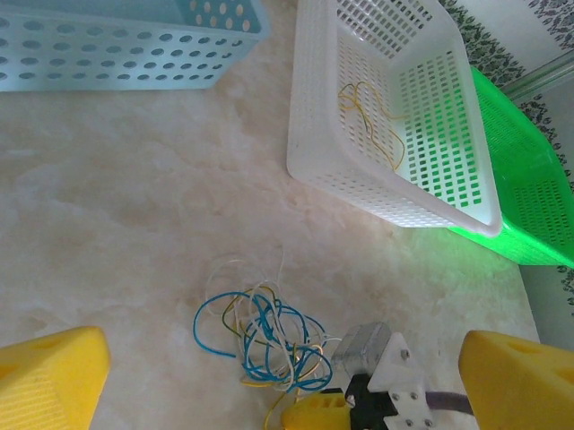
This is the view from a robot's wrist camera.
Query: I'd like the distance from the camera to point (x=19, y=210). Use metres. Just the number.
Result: 0.212
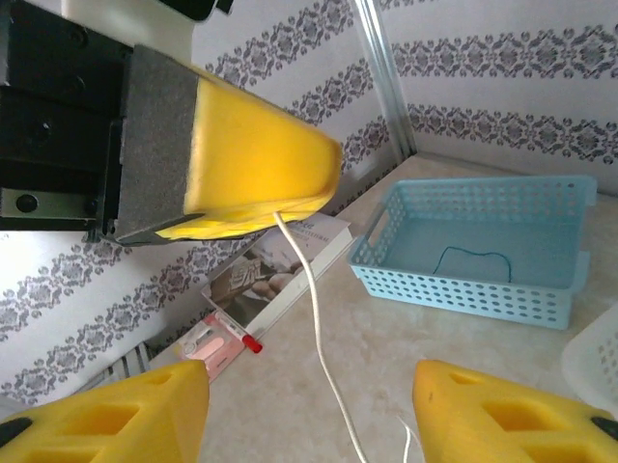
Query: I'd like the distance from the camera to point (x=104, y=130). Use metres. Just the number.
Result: 0.123
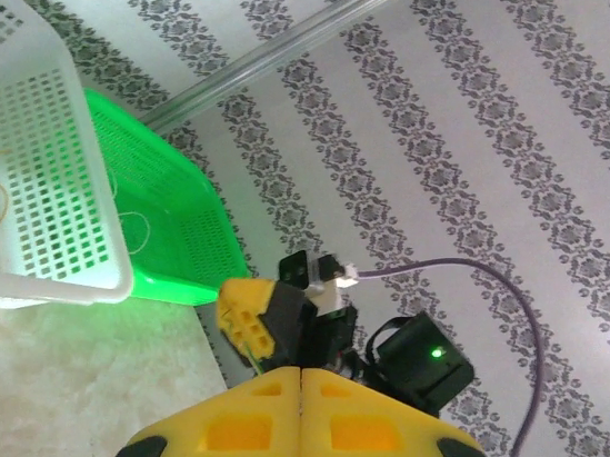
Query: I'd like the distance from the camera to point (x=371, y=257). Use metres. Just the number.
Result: 0.769
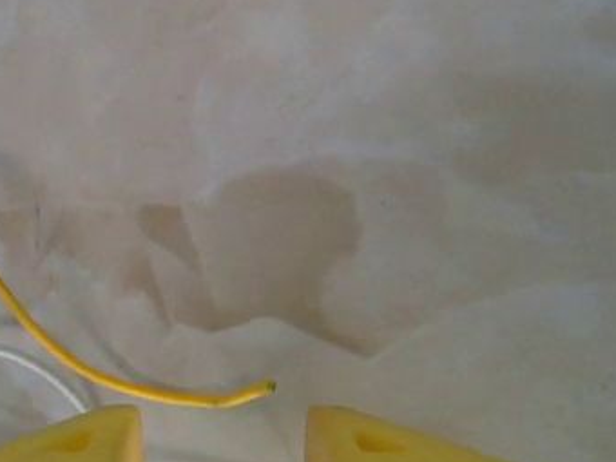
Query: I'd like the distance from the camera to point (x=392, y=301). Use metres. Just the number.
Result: 0.107
